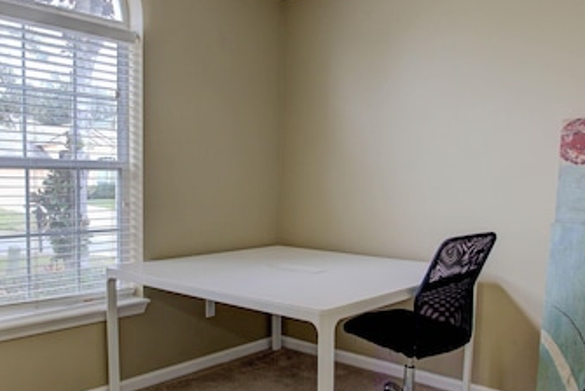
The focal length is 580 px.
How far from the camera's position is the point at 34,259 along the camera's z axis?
2.63 m

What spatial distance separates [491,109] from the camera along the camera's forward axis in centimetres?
301

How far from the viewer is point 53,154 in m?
2.68

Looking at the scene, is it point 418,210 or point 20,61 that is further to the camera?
point 418,210

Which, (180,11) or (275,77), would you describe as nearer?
(180,11)

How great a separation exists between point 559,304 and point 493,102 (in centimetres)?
103

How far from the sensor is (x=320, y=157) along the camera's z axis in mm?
3680

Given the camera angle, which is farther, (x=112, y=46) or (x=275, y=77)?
(x=275, y=77)

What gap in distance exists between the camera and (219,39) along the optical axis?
3378 millimetres

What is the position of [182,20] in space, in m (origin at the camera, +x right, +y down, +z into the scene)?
(-0.61, -0.96, 3.17)

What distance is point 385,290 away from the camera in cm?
237

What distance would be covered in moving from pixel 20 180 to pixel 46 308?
62cm

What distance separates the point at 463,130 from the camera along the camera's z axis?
3097 millimetres

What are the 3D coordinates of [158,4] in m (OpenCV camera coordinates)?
(-0.71, -1.00, 3.04)

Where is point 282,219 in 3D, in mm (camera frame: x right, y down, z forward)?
(-79, 160, 3886)

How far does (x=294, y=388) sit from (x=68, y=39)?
2125 mm

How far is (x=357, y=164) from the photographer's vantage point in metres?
3.51

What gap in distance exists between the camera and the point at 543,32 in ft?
9.36

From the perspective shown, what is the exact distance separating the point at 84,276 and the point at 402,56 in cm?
207

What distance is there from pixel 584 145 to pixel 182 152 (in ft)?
6.47

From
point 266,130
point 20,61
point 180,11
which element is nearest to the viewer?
point 20,61

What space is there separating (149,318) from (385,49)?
6.53ft

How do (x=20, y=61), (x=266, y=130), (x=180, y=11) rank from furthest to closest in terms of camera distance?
(x=266, y=130), (x=180, y=11), (x=20, y=61)
